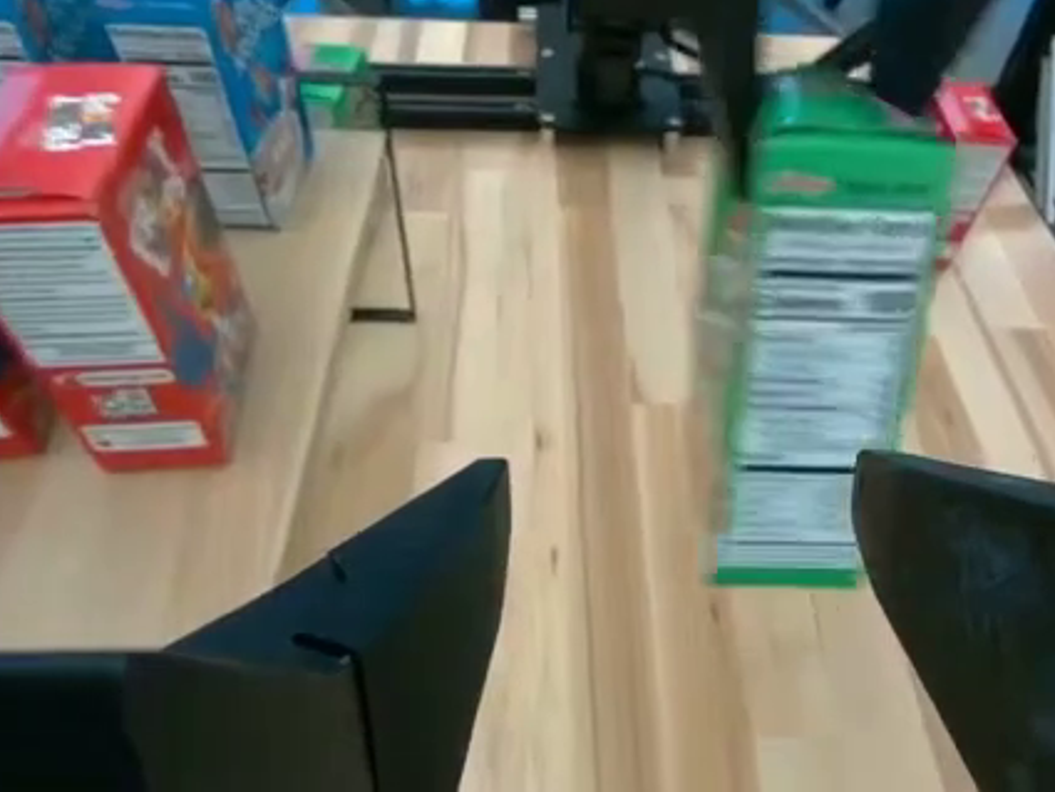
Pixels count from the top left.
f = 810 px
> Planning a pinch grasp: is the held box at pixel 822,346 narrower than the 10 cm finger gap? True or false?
True
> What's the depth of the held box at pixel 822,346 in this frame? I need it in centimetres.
The camera is 20.6 cm from the held box at pixel 822,346.
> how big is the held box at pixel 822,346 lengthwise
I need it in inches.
close to 5.6 in
